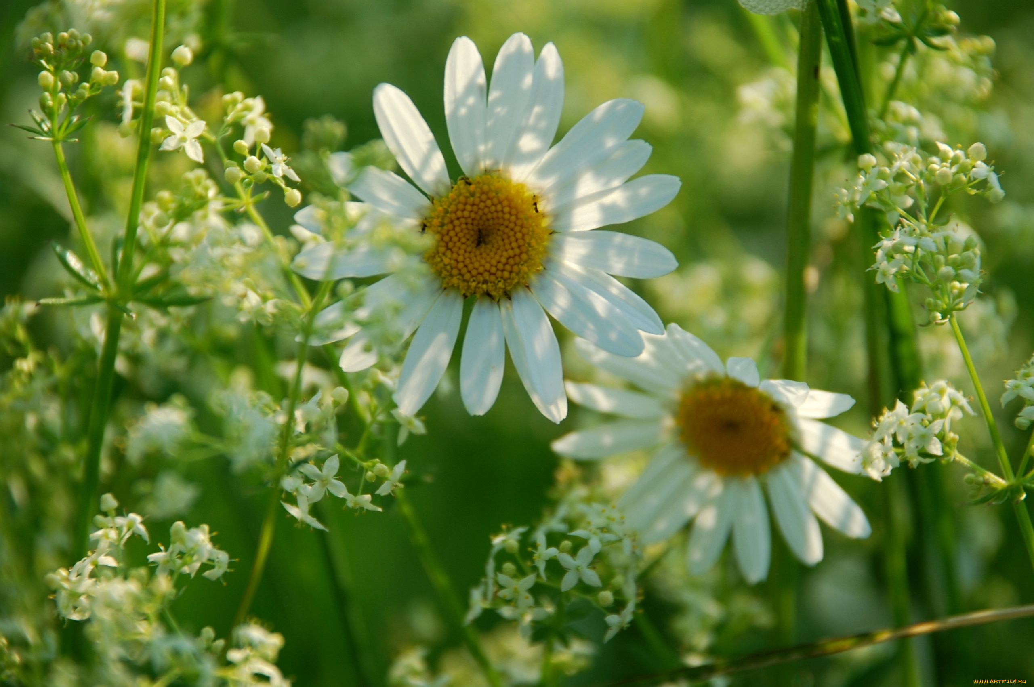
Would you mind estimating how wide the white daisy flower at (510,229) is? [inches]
about 1.8 inches
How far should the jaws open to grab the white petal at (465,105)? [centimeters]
about 0.5 centimeters
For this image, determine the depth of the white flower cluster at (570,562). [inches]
about 4.8 inches
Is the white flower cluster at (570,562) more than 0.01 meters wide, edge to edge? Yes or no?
yes
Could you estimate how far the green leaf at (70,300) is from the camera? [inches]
about 4.3 inches
